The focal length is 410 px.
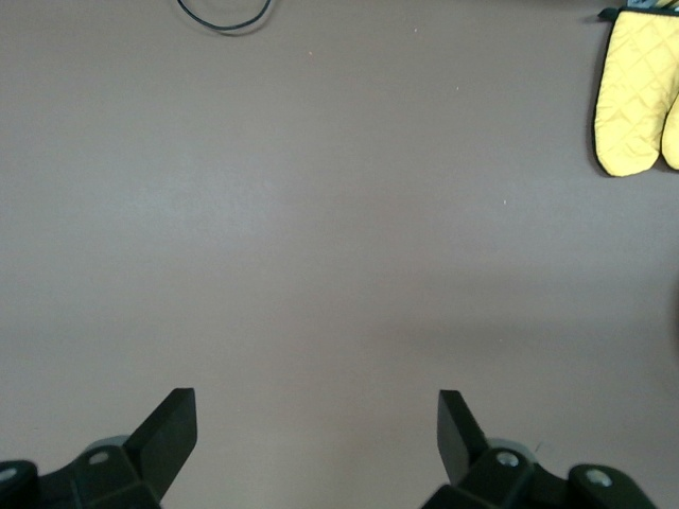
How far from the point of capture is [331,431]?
2.058ft

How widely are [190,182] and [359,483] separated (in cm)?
52.3

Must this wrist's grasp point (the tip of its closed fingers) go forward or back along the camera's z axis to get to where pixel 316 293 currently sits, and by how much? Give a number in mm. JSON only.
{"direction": "forward", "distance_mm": 450}

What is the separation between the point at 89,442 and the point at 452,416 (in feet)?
2.268

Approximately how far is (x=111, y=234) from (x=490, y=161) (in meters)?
0.572

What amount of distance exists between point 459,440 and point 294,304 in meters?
0.508

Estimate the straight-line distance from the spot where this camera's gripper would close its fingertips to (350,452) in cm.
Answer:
52.2

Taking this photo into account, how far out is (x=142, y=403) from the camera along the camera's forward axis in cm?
62.1

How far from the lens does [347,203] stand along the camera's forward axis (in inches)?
23.93

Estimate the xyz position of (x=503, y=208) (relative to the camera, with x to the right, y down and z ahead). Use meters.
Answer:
(0.239, -0.076, 0.610)

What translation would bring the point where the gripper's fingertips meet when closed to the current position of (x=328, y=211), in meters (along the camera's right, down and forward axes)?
(-0.011, -0.132, 0.444)

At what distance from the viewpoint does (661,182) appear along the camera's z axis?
610 millimetres

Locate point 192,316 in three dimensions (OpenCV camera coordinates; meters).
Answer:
(-0.225, 0.086, 0.614)

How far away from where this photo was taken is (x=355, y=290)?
615mm

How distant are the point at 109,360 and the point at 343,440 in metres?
0.375

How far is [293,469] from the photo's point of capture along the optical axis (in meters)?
0.630

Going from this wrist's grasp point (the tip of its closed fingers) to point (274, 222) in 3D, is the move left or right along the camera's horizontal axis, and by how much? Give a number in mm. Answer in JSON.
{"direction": "left", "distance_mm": 91}

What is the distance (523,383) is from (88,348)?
2.173 ft

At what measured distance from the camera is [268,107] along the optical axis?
599 mm

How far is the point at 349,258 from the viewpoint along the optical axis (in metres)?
0.612

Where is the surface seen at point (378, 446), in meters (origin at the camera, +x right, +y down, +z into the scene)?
(0.054, 0.289, 0.630)

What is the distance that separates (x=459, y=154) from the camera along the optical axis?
60.5 centimetres
